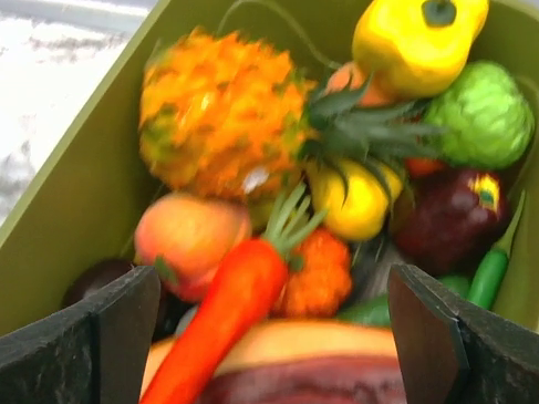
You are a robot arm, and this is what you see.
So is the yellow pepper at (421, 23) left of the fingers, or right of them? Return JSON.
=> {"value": "right"}
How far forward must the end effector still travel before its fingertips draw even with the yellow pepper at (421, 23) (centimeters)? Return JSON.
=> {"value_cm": 18.4}
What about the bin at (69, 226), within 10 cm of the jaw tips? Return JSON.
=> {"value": false}
